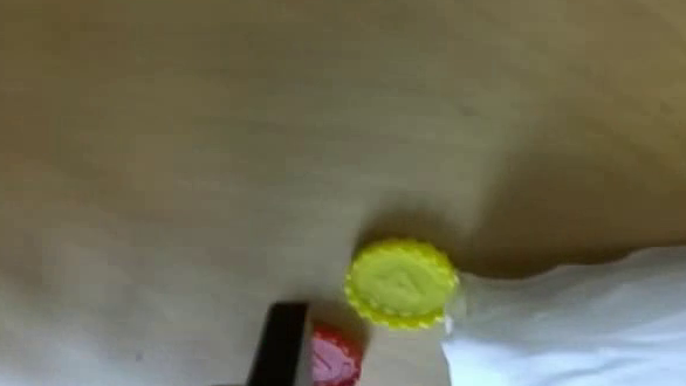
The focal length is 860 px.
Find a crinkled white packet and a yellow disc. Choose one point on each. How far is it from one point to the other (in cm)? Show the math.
Crinkled white packet: at (637, 325), depth ≈ 24.4 cm
Yellow disc: at (402, 283), depth ≈ 24.5 cm
Offset across the image ≈ 6.8 cm
Depth offset = 24.5 - 24.4 = 0.1 cm
Total distance = sqrt(offset across the image^2 + depth offset^2) = sqrt(6.8^2 + 0.1^2) = 6.8 cm
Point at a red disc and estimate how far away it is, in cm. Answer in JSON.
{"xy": [335, 363], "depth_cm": 27.6}
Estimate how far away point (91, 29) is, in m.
0.208
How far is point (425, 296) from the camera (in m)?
0.247
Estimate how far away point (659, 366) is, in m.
0.253
